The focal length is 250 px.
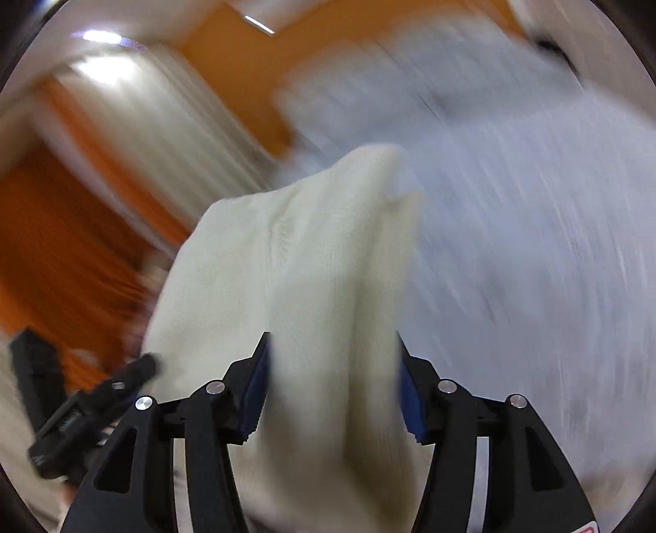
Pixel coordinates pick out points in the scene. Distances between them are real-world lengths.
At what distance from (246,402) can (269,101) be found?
1.977 metres

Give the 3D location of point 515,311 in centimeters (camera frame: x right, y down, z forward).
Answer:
(22.8, 4.3, 24.7)

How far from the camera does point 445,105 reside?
24.08 inches

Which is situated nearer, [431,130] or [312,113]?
[431,130]

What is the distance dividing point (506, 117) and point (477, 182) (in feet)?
0.982

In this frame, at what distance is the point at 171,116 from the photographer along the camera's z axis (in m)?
1.252

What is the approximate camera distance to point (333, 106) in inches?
38.23

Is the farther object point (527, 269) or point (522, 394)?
point (527, 269)

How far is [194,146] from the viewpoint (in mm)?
1427

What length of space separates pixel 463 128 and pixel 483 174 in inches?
8.75

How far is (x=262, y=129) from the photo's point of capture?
68.77 inches

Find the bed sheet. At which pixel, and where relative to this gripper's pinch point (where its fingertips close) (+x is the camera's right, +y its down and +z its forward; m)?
[533,246], offset (0.284, -0.078, 0.139)

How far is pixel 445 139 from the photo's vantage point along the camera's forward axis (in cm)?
51.7

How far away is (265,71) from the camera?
50.54 inches

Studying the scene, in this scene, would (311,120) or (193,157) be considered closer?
(311,120)

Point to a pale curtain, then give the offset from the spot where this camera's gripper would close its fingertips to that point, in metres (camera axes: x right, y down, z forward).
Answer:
(172, 135), offset (-1.064, -0.993, 1.160)

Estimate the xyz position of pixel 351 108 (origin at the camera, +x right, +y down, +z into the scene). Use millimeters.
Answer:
(97, -711, 902)

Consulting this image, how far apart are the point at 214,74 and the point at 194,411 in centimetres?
217.9

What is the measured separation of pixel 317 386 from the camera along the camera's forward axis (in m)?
0.100
